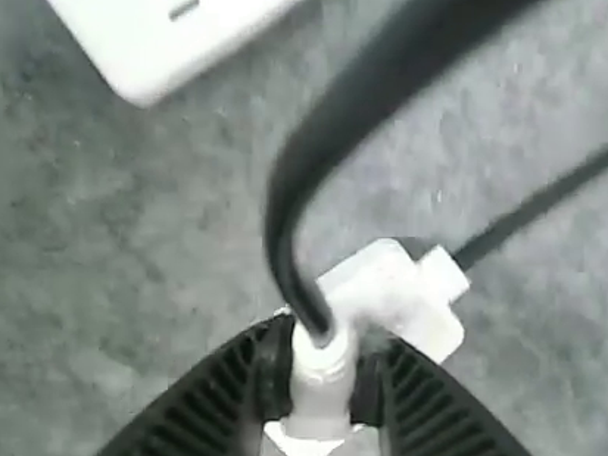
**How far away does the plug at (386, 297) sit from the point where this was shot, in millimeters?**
About 134 millimeters.

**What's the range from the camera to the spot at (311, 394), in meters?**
0.116 meters or so.

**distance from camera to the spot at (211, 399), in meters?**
Around 0.106 meters.

